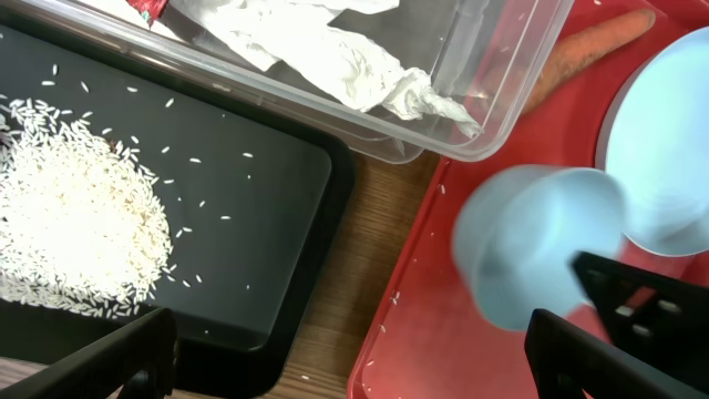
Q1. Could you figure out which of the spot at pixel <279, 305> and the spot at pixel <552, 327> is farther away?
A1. The spot at pixel <279, 305> lies farther out.

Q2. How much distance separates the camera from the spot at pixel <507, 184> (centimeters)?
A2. About 23.8 cm.

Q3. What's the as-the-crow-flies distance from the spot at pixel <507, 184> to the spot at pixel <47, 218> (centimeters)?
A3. 29.8 cm or so.

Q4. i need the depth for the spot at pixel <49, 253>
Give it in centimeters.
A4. Somewhere near 23.1 cm.

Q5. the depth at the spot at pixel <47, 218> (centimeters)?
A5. 22.6 cm or so.

